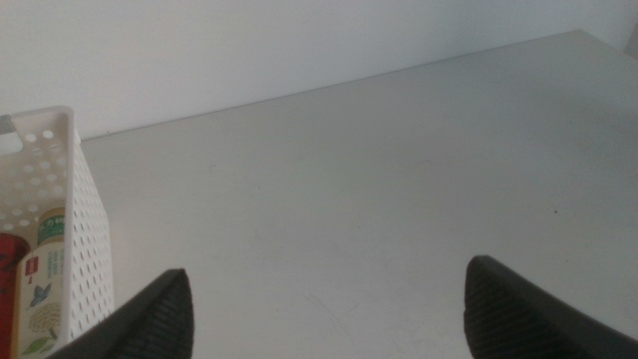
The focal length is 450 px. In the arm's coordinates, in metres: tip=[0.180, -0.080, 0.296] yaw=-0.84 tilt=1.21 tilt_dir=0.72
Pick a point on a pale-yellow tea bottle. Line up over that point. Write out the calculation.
Pale-yellow tea bottle: pixel (41, 293)
Where the gripper would land: below the picture
Error right in the picture ≈ -0.225 m
Error up in the picture ≈ 0.146 m
Picture right, in the arm's axes = (cos(yaw), sin(yaw)) = (cos(-0.84), sin(-0.84)) = (0.667, -0.745)
Picture up, in the arm's axes = (-sin(yaw), cos(yaw)) = (0.745, 0.667)
Move = error right × picture right + error up × picture up = -0.225 × (0.667, -0.745) + 0.146 × (0.745, 0.667) = (-0.041, 0.265) m
Goal = tip + move = (0.180, -0.080) + (-0.041, 0.265) = (0.139, 0.185) m
Distance to move = √((-0.041)² + 0.265²) = 0.268 m
Lined up already (within 0.02 m)? 0.268 ≥ 0.02, so no
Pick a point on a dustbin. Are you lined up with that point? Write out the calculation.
Dustbin: pixel (86, 229)
Where the gripper would land: below the picture
Error right in the picture ≈ -0.189 m
Error up in the picture ≈ 0.183 m
Picture right, in the arm's axes = (cos(yaw), sin(yaw)) = (cos(-0.84), sin(-0.84)) = (0.667, -0.745)
Picture up, in the arm's axes = (-sin(yaw), cos(yaw)) = (0.745, 0.667)
Move = error right × picture right + error up × picture up = -0.189 × (0.667, -0.745) + 0.183 × (0.745, 0.667) = (0.010, 0.263) m
Goal = tip + move = (0.180, -0.080) + (0.010, 0.263) = (0.190, 0.183) m
Distance to move = √(0.010² + 0.263²) = 0.263 m
Lined up (within 0.02 m)? 0.263 ≥ 0.02, so no
